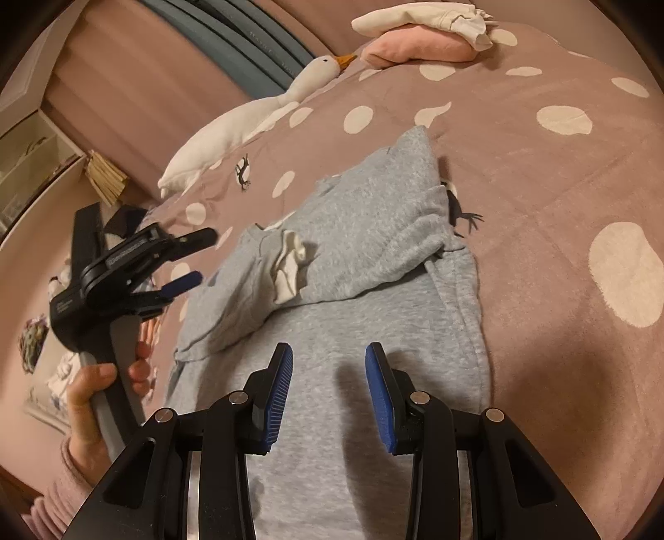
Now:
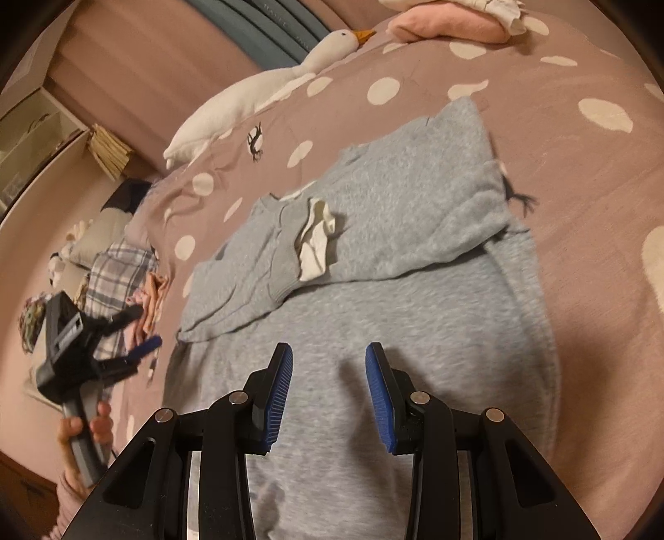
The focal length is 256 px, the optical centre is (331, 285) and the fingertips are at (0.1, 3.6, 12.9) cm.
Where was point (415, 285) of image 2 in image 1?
[368, 303]
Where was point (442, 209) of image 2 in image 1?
[387, 235]
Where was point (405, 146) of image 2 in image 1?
[368, 177]
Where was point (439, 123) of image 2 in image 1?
[395, 154]
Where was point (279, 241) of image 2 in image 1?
[260, 269]
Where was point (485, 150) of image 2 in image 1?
[431, 177]
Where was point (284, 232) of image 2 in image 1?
[264, 261]
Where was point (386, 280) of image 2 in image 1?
[346, 300]
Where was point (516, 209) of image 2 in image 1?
[461, 227]
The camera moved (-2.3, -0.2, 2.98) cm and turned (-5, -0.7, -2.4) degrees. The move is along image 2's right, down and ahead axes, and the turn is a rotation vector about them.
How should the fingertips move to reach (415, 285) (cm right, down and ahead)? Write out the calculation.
Match in image 1: (368, 303)
Lens distortion: too large to triangulate
Depth ≈ 14.5 cm
Right of the camera ≈ 5.0 cm
Down from the camera ≈ 0.0 cm
From the fingertips = (right, down, depth) − fingertips = (5.0, 0.0, 14.5) − (0.1, 3.6, 12.9) = (4.9, -3.6, 1.6) cm
Is that point where the fingertips would close? no
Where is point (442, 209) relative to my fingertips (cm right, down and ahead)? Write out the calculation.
Match in image 1: (387, 235)
Lens distortion: too large to triangulate
Depth ≈ 13.5 cm
Right of the camera ≈ 6.5 cm
Down from the camera ≈ -4.4 cm
From the fingertips = (right, down, depth) − fingertips = (6.5, -4.4, 13.5) − (0.1, 3.6, 12.9) = (6.4, -8.0, 0.6) cm
Is that point where the fingertips would close? no
